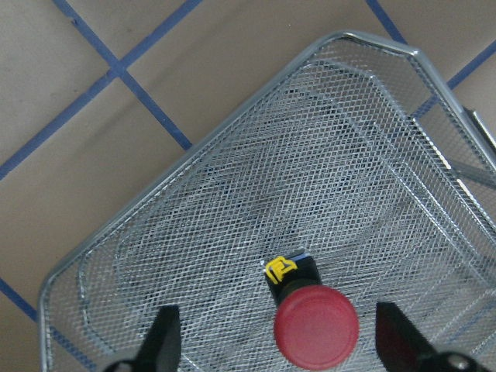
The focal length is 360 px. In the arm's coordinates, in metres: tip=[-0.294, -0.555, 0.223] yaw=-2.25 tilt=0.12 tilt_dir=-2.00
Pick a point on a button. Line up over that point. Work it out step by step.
Button: at (313, 322)
Going straight down, the gripper lands at: (238, 227)
Gap right in the image ≈ 0.020 m
Gap up in the image ≈ -0.009 m
Image right, in the arm's axes = (cos(yaw), sin(yaw)) = (cos(-2.25), sin(-2.25)) = (-0.628, -0.778)
Image up, in the arm's axes = (-sin(yaw), cos(yaw)) = (0.778, -0.628)
Move = gap right × image right + gap up × image up = 0.020 × (-0.628, -0.778) + (-0.009) × (0.778, -0.628) = (-0.020, -0.010) m
New position = tip + move = (-0.294, -0.555) + (-0.020, -0.010) = (-0.314, -0.565) m
Length of the move = √((-0.020)² + (-0.010)²) = 0.022 m
Lined up before the move (within 0.02 m)? 0.022 ≥ 0.02, so no
